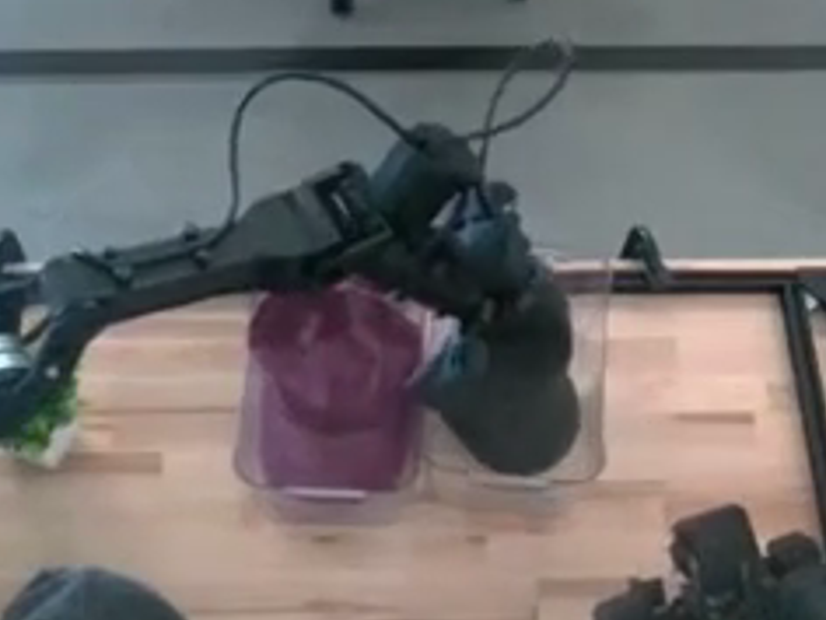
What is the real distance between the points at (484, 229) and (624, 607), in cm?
31.1
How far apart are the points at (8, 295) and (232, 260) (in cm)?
15.9
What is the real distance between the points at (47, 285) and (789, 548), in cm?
57.9
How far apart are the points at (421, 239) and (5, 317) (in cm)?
32.7
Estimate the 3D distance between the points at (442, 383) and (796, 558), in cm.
30.3
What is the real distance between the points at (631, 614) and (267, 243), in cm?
38.0
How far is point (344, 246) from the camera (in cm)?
83.7
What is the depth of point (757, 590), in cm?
79.7
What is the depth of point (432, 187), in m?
0.832
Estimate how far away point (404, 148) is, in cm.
81.7
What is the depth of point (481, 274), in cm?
86.7
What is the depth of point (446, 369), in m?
0.907
